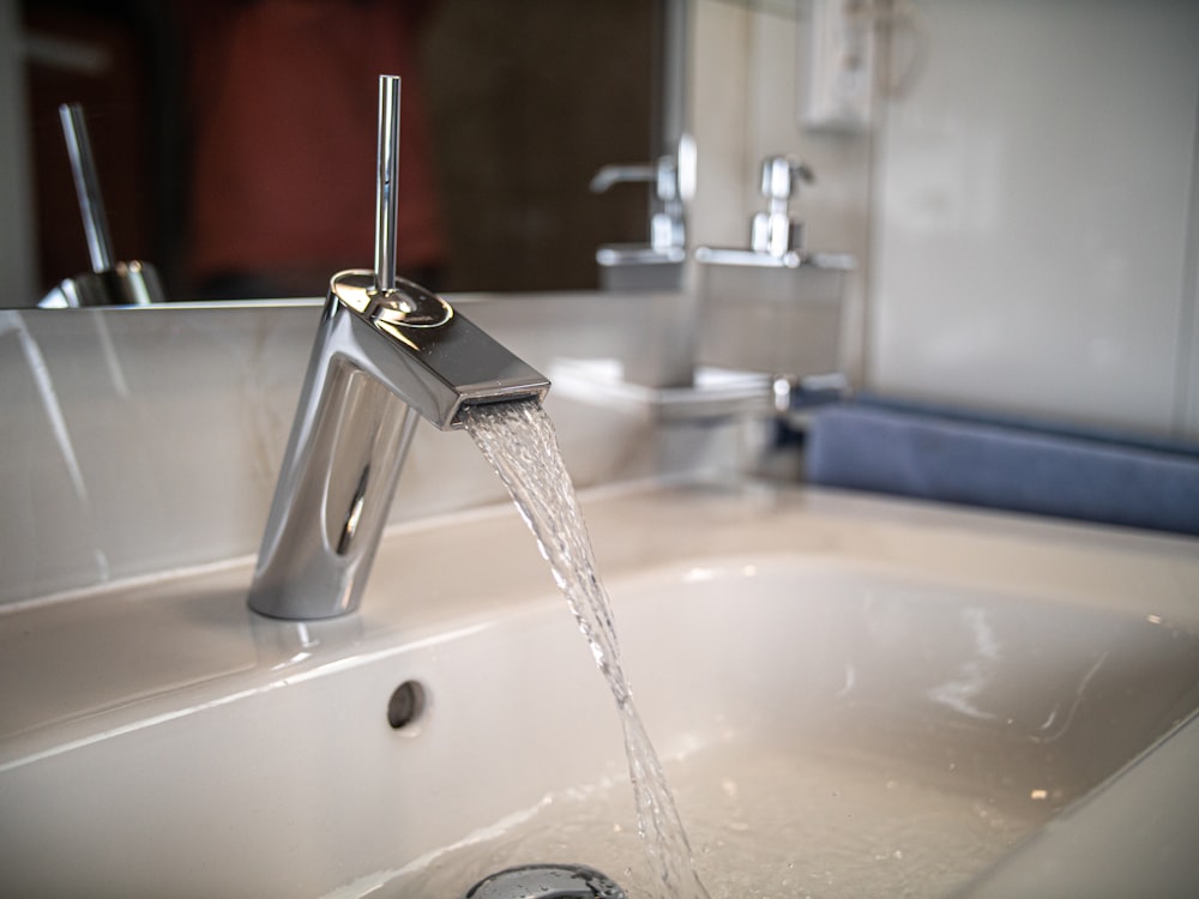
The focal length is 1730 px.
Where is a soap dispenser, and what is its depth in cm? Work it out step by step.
Position in the image: (772, 290)
Edges: (767, 372), (782, 156)
Apparent size = sqrt((782 - 767)^2 + (372 - 156)^2) = 217 px
Real size: about 15.5 cm
Depth = focal length * real size / apparent size = 1730 * 15.5 / 217 = 123.6 cm
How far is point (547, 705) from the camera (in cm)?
101.1
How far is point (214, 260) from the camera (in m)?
1.048
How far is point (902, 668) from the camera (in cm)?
106.4
